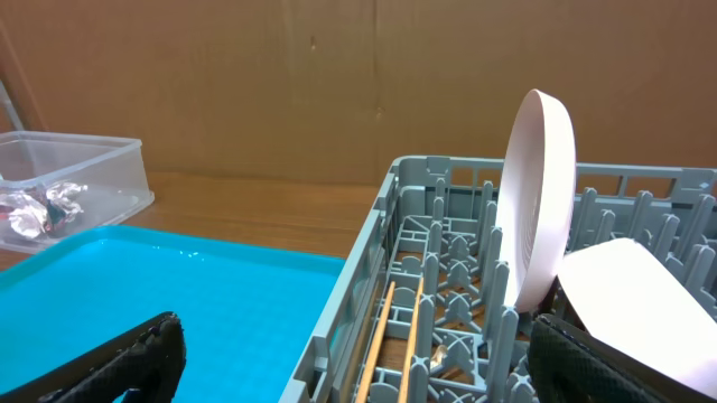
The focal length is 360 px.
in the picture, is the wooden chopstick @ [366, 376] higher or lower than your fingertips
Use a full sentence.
The wooden chopstick @ [366, 376] is lower in the picture.

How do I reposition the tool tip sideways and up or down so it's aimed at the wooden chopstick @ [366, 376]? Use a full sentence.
To center the wooden chopstick @ [366, 376] on the tool axis, the gripper moves 0.8 cm right and 16.1 cm down.

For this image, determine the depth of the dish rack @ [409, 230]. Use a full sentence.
Judging by eye, the dish rack @ [409, 230] is 48.8 cm from the camera.

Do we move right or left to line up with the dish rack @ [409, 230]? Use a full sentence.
To line up with the dish rack @ [409, 230], the gripper must shift right.

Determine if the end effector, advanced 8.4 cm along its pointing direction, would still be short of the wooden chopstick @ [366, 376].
Yes

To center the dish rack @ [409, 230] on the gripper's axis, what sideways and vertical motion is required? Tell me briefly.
You'd move 7.0 cm right and 16.8 cm down.

